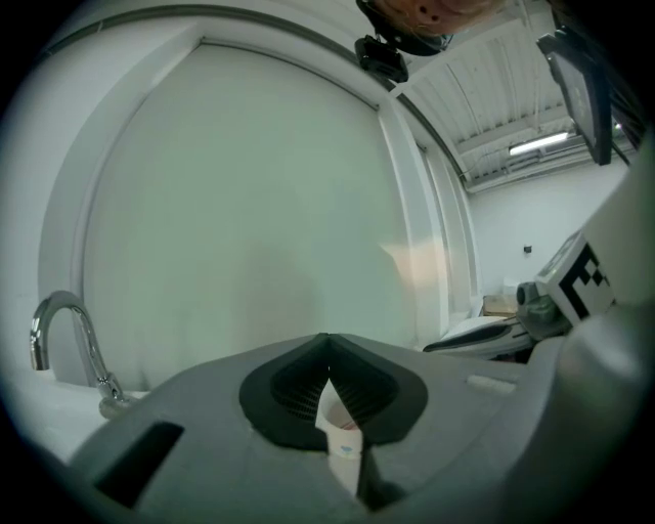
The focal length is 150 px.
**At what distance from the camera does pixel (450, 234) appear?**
It's about 1549 millimetres away.

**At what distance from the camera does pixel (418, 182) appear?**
It's about 937 millimetres away.

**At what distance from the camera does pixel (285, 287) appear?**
It's about 481 millimetres away.

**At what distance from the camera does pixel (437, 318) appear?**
It's about 856 millimetres away.

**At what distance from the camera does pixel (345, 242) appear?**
It's about 652 millimetres away.

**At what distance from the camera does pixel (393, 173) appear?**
It's about 1026 millimetres away.

